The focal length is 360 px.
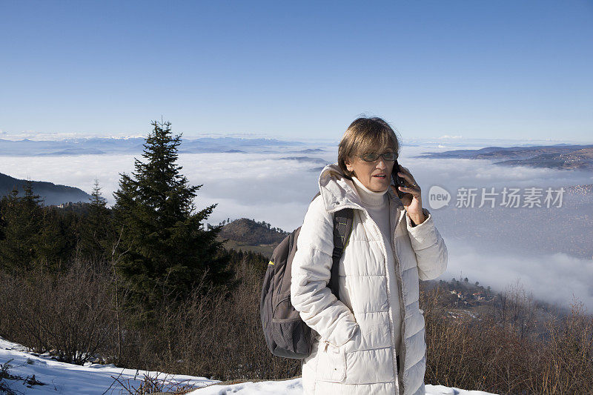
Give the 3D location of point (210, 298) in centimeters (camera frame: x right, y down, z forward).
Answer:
(-432, 509, 1819)

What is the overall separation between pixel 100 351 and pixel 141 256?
11194mm

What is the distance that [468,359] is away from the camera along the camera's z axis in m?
8.41

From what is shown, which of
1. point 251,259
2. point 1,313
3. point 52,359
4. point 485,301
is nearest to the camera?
point 52,359

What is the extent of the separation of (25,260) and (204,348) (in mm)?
26141

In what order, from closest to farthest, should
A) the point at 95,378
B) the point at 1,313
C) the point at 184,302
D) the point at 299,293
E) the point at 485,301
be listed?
the point at 299,293, the point at 95,378, the point at 1,313, the point at 184,302, the point at 485,301

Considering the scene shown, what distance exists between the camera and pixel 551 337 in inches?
464

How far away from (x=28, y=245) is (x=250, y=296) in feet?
74.5

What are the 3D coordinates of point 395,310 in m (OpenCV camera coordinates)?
(0.56, 0.64, 2.03)

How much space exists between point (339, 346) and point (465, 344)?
869cm

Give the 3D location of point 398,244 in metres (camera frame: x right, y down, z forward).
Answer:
(0.58, 0.27, 2.06)

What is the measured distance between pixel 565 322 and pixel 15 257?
120 feet

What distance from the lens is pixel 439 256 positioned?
2115 mm

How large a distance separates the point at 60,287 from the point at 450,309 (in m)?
14.2

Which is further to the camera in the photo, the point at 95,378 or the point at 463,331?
the point at 463,331

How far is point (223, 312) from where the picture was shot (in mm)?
17047

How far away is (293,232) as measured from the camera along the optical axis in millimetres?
2203

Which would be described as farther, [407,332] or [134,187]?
[134,187]

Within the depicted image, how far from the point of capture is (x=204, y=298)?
16734 millimetres

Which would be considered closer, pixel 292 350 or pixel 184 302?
pixel 292 350

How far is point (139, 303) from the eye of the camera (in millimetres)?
17703

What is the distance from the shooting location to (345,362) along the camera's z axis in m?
1.91

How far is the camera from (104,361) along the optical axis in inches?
328
